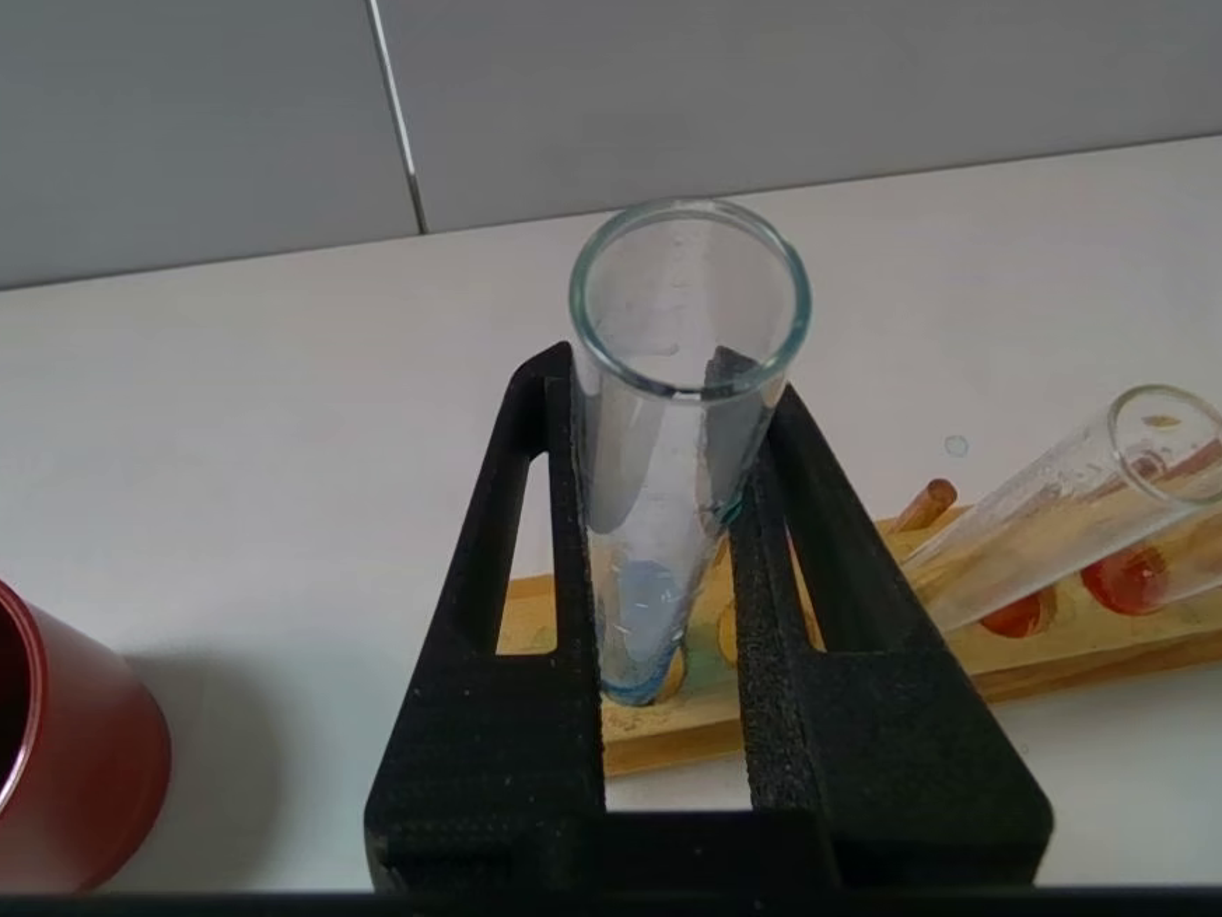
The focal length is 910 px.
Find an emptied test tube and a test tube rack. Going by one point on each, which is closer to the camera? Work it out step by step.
Emptied test tube: pixel (1144, 464), depth ≈ 13.1 cm
Test tube rack: pixel (1057, 641), depth ≈ 21.2 cm
Compare the depths: 13.1 < 21.2
Closer: emptied test tube
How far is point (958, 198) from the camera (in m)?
0.393
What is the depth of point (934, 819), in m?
0.066
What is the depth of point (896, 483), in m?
0.328
